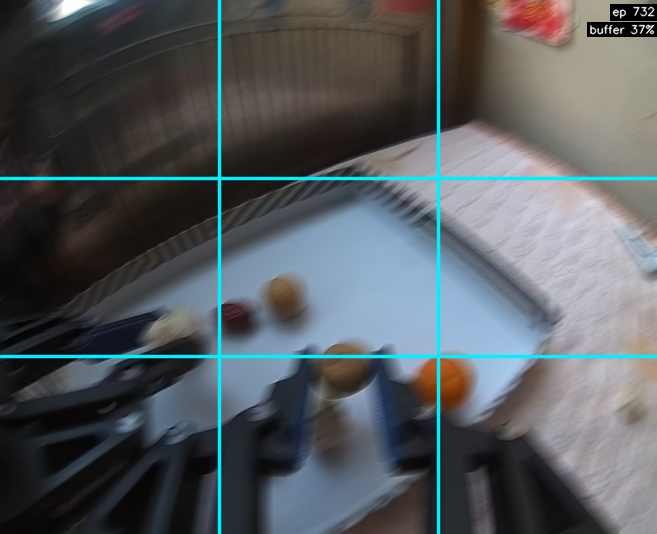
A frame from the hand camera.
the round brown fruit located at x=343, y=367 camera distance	4.3 inches
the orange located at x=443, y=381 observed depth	4.9 inches
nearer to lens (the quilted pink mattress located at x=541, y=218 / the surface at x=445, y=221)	The surface at x=445, y=221
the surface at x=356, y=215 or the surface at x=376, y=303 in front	The surface at x=376, y=303
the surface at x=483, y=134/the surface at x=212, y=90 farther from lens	The surface at x=483, y=134
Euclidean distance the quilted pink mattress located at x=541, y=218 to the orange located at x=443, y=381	10.4 inches
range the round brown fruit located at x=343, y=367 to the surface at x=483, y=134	21.4 inches
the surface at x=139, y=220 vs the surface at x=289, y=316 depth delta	5.1 inches
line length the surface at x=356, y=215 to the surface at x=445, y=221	3.6 inches
